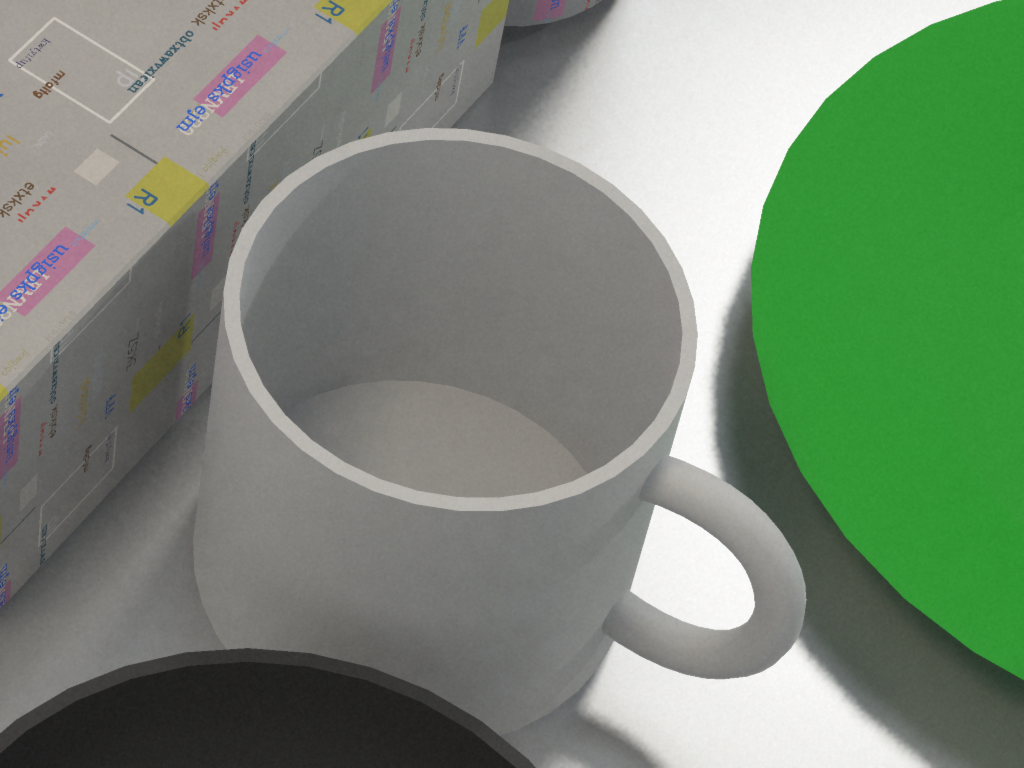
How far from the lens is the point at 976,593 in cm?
80.6

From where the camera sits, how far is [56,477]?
77.6 cm

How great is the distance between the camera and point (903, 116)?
87.8cm

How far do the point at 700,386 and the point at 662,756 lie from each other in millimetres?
94

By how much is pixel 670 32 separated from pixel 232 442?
20.5 cm

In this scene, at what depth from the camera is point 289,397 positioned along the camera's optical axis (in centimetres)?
82.0

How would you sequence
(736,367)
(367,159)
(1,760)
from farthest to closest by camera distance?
(736,367) → (367,159) → (1,760)

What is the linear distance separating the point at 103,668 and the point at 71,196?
0.321ft

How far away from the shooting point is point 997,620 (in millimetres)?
801

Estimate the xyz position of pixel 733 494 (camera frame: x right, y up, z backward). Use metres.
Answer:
(0.042, -0.021, -0.739)

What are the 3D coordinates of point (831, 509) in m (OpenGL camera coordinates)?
(0.066, -0.026, -0.807)

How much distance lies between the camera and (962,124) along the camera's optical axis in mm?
884

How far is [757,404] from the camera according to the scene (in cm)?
84.6

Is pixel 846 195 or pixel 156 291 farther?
pixel 846 195

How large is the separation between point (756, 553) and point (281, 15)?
0.491ft

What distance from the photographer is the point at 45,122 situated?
2.512 feet

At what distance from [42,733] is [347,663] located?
5.9 cm

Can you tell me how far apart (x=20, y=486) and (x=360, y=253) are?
0.279 feet

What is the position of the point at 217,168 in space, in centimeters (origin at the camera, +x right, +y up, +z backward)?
(-5.7, 4.2, -76.5)

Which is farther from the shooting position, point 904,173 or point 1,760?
point 904,173

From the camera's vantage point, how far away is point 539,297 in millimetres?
800

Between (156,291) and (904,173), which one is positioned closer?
(156,291)

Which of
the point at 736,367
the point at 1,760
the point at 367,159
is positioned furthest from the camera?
the point at 736,367
